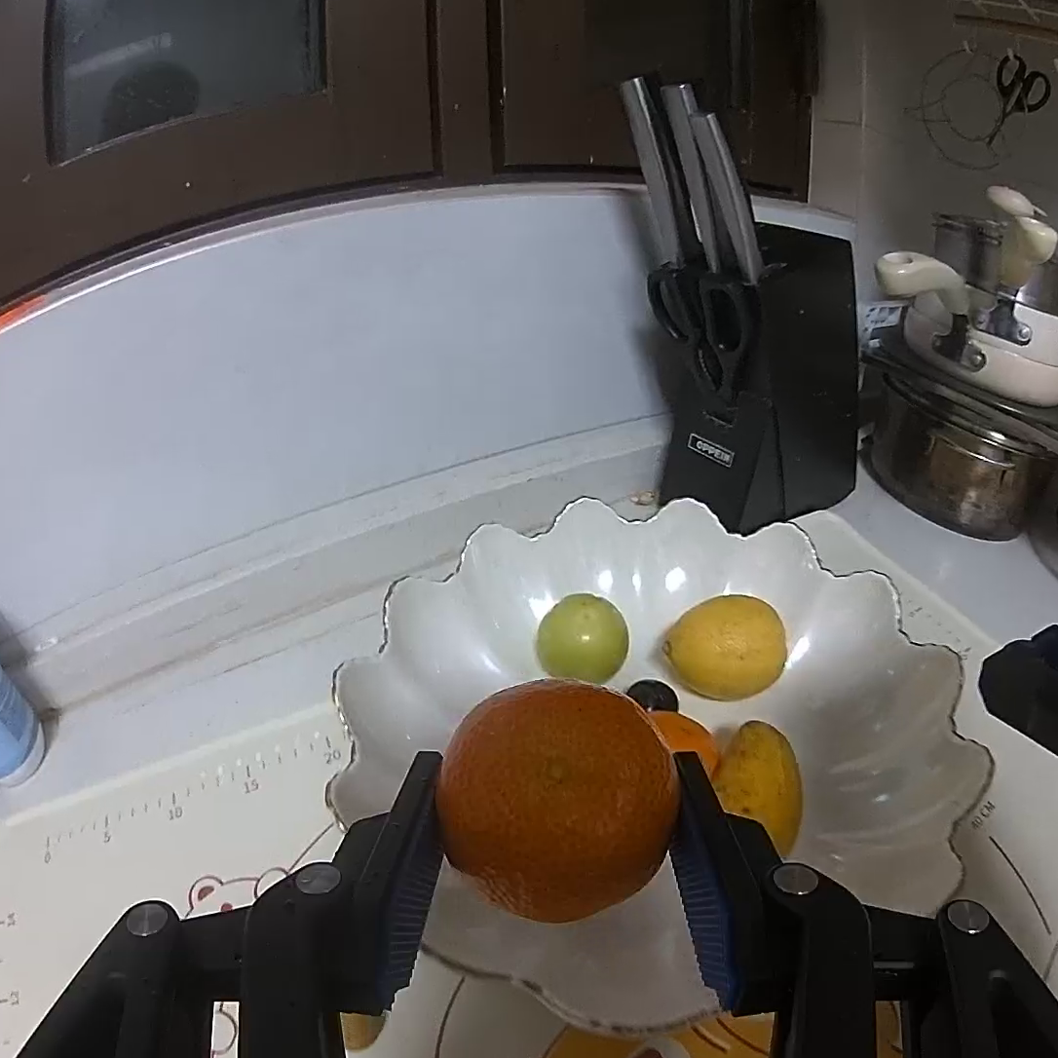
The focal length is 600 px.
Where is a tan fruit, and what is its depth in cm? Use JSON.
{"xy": [727, 649], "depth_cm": 28.3}
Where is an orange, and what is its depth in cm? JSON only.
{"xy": [559, 794], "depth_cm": 9.3}
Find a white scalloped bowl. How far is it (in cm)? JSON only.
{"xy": [862, 701], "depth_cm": 28.3}
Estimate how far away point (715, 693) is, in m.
0.296
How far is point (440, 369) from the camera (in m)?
0.363
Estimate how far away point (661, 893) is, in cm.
23.5
